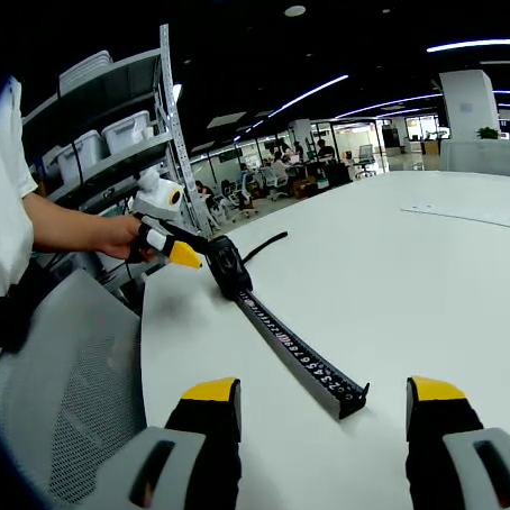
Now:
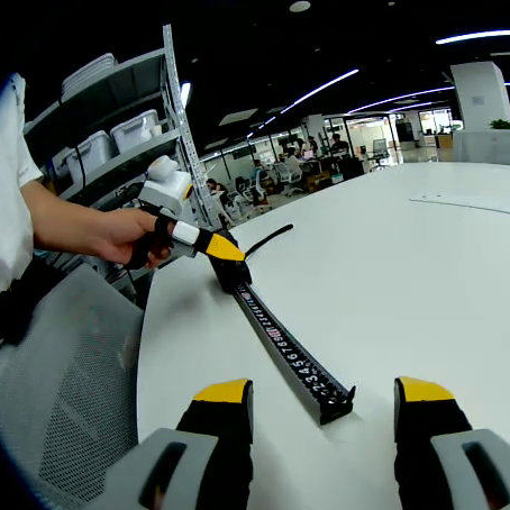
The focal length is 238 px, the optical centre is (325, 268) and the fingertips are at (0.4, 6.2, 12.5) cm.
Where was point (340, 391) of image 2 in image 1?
[354, 389]
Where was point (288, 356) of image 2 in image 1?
[301, 359]
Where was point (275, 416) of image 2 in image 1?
[292, 414]
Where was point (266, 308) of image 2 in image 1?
[272, 314]
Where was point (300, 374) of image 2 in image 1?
[316, 375]
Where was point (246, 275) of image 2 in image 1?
[247, 282]
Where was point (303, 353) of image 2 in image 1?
[315, 356]
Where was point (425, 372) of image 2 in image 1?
[432, 372]
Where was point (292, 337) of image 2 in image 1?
[302, 342]
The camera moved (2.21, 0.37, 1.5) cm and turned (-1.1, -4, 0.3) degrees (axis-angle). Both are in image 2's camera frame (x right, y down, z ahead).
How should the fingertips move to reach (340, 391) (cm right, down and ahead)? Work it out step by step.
In image 1: (354, 389)
Lens distortion: too large to triangulate
Depth ≈ 13.4 cm
Right of the camera ≈ 0.9 cm
Down from the camera ≈ 7.7 cm
From the fingertips = (right, down, depth) − fingertips = (0.9, 7.7, 13.4) − (0.4, 6.2, 12.5) = (0.5, 1.5, 0.9) cm
Would the fingertips close on that exact spot? maybe
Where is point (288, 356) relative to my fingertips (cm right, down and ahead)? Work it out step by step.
In image 1: (301, 359)
Lens distortion: small
With the camera's turn undone = (301, 359) rotated by (1.1, 4, -0.3) degrees = (318, 353)
Parallax in x = 318 − 288 = 30 px
Pixels from centre = 318 − 325 = -7 px
Depth = (focal length × move right − pixels from centre × move ahead) / parallax = (238 × 2.21 − (-7) × 1.5) / 30 = (525.98 − (-10.5)) / 30 = 536.48 / 30 = 17.9 cm
Right of the camera ≈ -3.0 cm
Down from the camera ≈ 7.0 cm
From the fingertips = (right, down, depth) − fingertips = (-3.0, 7.0, 17.9) − (0.4, 6.2, 12.5) = (-3.4, 0.8, 5.4) cm
Would the fingertips close on that exact spot? no
